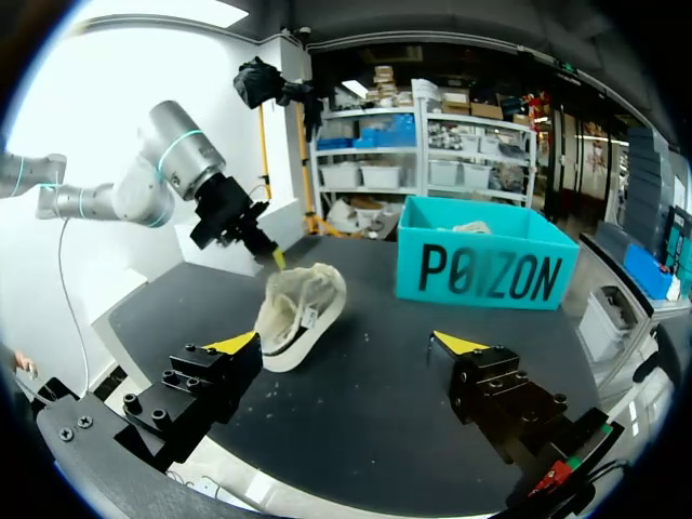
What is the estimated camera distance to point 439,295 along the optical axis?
431 millimetres

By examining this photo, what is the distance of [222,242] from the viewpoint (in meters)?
0.313

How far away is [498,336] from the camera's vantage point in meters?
0.331

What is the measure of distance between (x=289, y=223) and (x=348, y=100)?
263.5 centimetres

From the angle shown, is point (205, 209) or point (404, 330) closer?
point (205, 209)

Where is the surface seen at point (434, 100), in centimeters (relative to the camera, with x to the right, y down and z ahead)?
(83.9, -152.6, 173.5)

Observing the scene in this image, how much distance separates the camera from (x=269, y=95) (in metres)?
1.256

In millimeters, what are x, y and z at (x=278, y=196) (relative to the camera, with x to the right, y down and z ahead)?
(-744, -649, 2326)

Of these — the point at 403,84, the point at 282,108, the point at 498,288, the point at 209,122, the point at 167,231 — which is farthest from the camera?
the point at 403,84

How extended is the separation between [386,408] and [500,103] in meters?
2.358

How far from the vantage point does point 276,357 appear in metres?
0.306

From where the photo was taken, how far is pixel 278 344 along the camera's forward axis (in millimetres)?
321

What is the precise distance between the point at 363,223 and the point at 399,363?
7.607ft

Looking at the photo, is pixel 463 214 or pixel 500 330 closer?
pixel 500 330

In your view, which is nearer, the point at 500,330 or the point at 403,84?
the point at 500,330

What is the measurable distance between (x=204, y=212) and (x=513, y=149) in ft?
7.903

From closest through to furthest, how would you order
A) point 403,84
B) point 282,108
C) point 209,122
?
point 209,122, point 282,108, point 403,84

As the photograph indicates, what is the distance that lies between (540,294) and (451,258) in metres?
0.228

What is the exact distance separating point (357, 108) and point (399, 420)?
2.595 m

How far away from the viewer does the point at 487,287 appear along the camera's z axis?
1.273ft

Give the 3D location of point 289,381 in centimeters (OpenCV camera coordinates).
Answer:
(-8.8, 18.6, 29.9)

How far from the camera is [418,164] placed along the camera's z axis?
6.718ft

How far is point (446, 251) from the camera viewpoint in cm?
38.8
